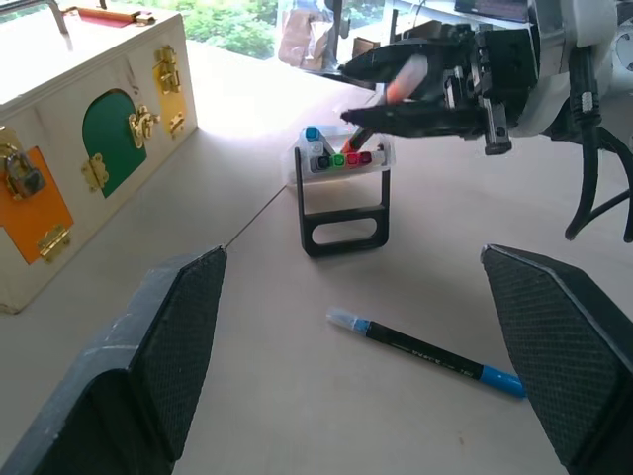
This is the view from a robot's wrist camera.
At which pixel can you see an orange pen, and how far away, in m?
(x=402, y=84), 0.275 m

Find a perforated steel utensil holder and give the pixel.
I can't spot any perforated steel utensil holder.

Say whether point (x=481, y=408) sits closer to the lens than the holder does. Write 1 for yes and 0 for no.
1

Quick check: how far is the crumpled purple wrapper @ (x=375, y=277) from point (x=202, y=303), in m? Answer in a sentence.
No crumpled purple wrapper in view, so I can't say.

